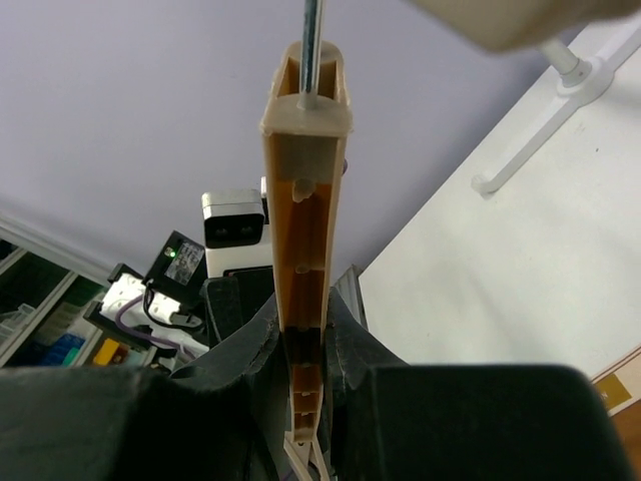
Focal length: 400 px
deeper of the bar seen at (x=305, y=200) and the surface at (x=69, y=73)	The surface at (x=69, y=73).
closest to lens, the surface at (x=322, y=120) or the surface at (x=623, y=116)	The surface at (x=322, y=120).
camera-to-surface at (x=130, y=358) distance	2443 mm.
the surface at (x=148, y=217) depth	770 mm.
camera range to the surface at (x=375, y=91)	655 mm.
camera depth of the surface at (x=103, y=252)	811 mm.
